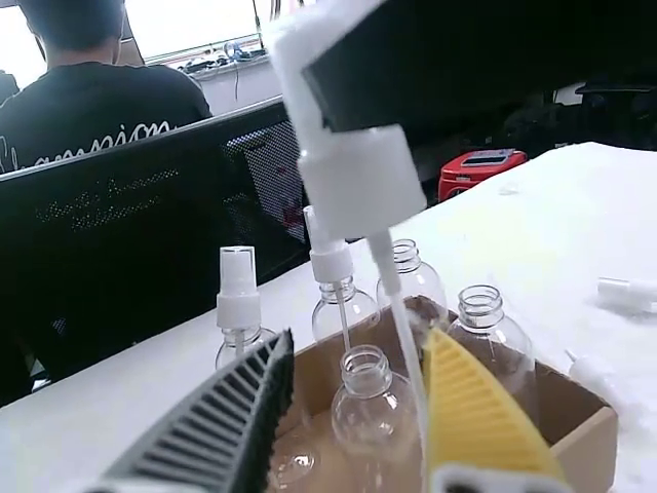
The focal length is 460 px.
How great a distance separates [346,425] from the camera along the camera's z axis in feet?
0.662

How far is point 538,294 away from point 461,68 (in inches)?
15.22

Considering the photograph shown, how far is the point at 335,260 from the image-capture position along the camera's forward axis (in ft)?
0.857

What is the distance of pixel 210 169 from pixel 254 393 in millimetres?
554

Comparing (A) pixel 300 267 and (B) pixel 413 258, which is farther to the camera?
(A) pixel 300 267

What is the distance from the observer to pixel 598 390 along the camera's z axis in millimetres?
278

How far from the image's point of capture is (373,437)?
198mm

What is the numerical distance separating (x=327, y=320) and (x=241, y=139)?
0.407 metres

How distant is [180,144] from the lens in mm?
569

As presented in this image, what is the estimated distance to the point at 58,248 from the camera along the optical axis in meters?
0.572

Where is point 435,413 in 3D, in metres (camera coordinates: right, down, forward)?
(0.023, 0.035, 0.099)

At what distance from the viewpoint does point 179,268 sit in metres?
0.666

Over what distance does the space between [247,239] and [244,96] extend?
7.705ft

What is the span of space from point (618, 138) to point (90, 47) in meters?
1.567

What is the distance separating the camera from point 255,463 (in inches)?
3.37

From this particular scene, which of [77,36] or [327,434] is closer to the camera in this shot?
[327,434]

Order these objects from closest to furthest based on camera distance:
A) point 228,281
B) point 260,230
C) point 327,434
point 228,281, point 327,434, point 260,230

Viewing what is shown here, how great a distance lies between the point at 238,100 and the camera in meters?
2.845

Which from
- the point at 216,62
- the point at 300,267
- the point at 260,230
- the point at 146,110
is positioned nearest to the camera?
the point at 300,267

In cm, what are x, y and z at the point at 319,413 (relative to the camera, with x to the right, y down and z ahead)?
(-0.7, 11.9, 33.2)

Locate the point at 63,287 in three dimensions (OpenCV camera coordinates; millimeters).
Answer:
(-347, 51, 605)

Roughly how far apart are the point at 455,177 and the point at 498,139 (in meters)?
0.390
